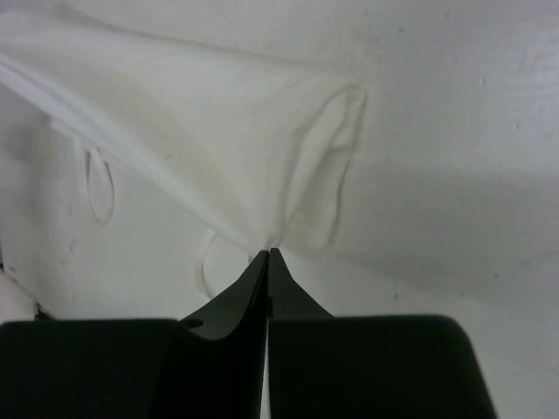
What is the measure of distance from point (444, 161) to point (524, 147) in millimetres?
29

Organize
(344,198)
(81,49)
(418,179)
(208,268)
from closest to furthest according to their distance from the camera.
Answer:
(418,179)
(344,198)
(208,268)
(81,49)

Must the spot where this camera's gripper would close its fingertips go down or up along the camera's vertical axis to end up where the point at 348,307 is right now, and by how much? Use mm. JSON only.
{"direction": "down", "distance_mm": 33}

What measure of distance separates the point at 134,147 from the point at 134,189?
0.07 metres

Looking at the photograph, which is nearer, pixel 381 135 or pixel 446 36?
pixel 446 36

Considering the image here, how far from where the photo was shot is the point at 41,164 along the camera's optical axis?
1.351ft

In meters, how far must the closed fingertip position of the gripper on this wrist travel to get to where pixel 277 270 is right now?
0.03

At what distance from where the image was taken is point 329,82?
17.4cm

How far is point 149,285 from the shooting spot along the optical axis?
0.31 meters

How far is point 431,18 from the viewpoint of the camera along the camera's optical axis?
143mm

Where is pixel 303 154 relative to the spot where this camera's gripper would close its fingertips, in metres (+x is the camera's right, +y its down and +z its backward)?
(0.017, -0.051, -0.039)

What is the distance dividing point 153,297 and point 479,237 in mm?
265

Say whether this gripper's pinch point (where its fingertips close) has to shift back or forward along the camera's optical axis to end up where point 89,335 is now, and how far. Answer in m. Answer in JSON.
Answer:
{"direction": "back", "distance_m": 0.116}

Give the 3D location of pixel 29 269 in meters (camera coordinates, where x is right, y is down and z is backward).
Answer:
(-0.370, 0.083, -0.499)

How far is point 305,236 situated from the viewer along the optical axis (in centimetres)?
19.8

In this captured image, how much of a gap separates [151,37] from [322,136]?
16.3 centimetres

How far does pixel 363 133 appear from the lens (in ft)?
0.55

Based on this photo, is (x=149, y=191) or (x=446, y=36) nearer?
(x=446, y=36)

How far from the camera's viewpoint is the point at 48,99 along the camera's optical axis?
0.911ft

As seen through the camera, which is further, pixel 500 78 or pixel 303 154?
pixel 303 154

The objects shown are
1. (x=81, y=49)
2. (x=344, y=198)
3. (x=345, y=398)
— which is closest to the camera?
(x=345, y=398)

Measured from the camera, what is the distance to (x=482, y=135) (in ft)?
0.46

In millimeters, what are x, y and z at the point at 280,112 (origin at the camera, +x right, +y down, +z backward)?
(0, -56, -192)

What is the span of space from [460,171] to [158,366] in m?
0.15

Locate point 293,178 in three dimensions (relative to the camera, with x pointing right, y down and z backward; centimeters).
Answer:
(0.7, -1.9, -19.5)

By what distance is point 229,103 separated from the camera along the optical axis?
21.3 centimetres

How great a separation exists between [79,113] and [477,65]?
268mm
